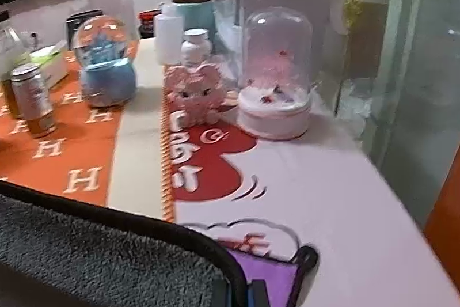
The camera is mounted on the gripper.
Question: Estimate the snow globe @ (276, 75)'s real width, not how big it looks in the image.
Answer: 9.6cm

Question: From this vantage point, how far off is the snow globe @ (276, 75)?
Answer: 45.8cm

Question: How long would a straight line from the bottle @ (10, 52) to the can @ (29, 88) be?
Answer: 12.4cm

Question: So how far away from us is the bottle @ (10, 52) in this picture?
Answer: 47.9cm

